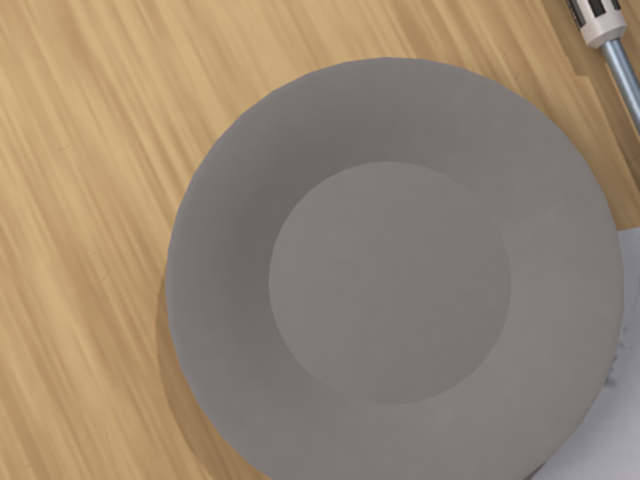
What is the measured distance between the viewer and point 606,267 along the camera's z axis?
0.244 m

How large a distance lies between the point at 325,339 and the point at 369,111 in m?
0.092

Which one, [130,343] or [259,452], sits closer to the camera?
[259,452]

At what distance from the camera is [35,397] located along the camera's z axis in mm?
259

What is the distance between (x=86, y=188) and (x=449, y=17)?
168 millimetres

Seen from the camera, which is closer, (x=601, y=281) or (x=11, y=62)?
(x=601, y=281)

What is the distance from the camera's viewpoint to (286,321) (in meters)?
0.257

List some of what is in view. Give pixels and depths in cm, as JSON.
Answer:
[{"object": "plate", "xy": [394, 278], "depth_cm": 25.9}]

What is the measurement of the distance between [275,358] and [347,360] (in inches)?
1.12

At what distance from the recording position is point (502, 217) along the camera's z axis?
259 millimetres

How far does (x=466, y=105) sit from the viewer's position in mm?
252

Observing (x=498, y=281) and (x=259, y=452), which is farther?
(x=498, y=281)

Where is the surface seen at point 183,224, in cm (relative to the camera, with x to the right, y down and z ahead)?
(-5.2, -0.6, 24.4)

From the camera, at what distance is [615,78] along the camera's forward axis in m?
0.261

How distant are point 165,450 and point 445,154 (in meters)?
0.163

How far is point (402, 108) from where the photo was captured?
25.5 cm

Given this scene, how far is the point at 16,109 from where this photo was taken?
0.270m

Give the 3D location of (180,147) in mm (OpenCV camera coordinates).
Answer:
(-58, -38, 268)
